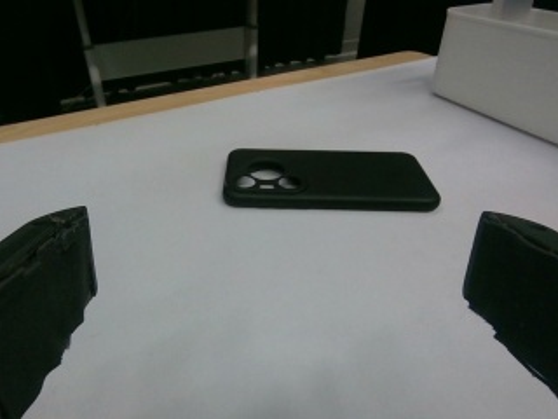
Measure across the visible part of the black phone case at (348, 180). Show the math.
True size ≈ 16.0 cm
Opposite edges: (226, 177), (429, 182)
Size in the image = √((429 − 226)² + (182 − 177)²) = 203 px
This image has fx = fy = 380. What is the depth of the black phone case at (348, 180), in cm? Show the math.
Depth = focal length × true size / size in the image = 380 × 16.0 / 203 = 30.0 cm
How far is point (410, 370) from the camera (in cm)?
18.3
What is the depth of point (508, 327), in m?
0.080
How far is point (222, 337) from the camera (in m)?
0.197
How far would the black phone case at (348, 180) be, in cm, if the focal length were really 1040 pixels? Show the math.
Depth = focal length × true size / size in the image = 1040 × 16.0 / 203 = 82.0 cm
